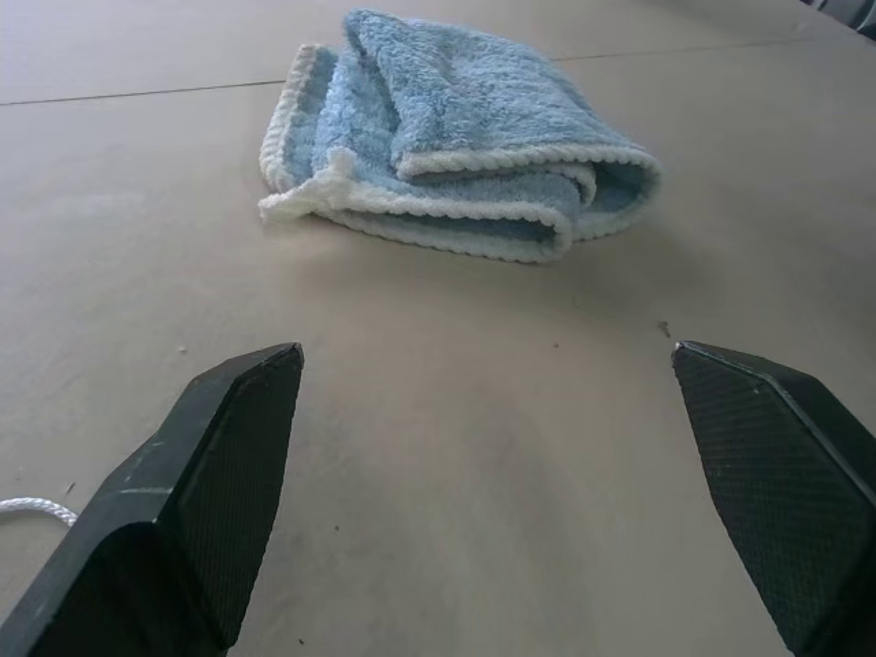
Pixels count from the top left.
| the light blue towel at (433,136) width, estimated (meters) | 0.167 |
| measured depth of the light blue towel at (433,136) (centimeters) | 20.4 |
